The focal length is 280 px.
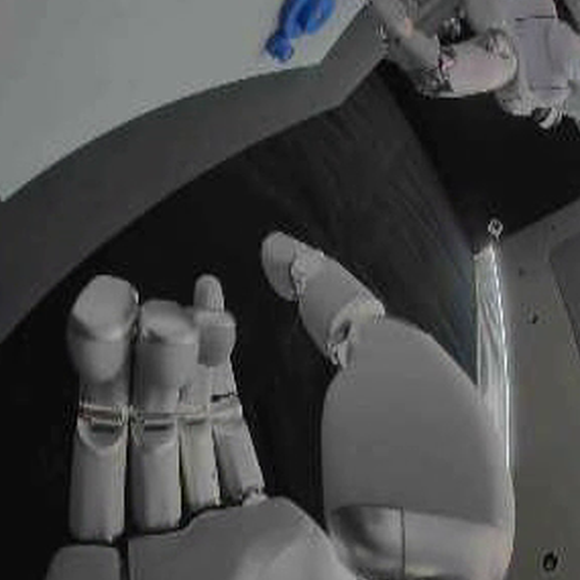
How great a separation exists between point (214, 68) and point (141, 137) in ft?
0.244

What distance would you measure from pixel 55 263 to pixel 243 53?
0.720 ft

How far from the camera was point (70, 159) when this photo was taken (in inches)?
5.51

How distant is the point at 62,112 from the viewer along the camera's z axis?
0.329 feet

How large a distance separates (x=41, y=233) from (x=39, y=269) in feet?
0.123

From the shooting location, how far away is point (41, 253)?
162 millimetres

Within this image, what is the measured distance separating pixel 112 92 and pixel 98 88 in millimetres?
13

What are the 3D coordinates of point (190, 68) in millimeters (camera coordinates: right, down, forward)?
(-68, -131, 168)

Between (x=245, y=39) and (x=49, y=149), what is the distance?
6.26 inches

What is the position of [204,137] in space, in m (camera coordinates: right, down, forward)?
(-0.094, -0.142, 0.289)

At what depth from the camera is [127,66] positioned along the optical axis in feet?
0.394

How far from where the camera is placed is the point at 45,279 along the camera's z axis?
0.608 feet

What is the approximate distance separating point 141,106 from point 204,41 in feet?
0.183

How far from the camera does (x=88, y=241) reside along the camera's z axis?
0.725ft

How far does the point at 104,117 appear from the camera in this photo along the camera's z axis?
0.435ft

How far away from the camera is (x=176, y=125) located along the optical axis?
22.7 centimetres

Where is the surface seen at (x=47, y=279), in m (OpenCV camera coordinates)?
(-0.219, -0.016, 0.189)

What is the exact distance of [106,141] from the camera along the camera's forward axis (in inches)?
6.39
